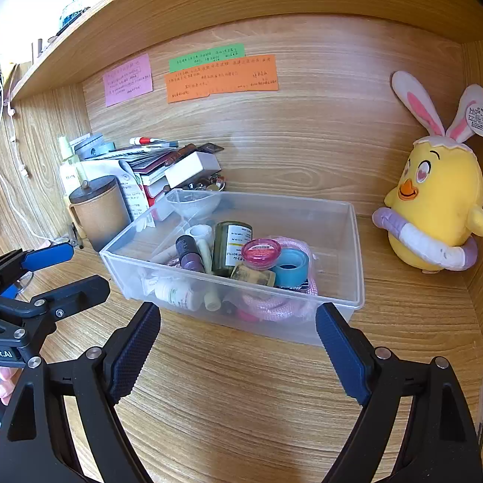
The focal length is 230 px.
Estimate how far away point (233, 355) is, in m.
0.200
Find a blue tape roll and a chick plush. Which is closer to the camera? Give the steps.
Blue tape roll: at (291, 267), depth ≈ 21.5 cm
Chick plush: at (430, 219), depth ≈ 18.3 cm
Depths: 18.3 < 21.5
Closer: chick plush
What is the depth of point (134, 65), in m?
0.322
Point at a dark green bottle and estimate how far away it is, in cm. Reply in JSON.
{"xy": [232, 235], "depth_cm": 22.8}
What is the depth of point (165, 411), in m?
0.155
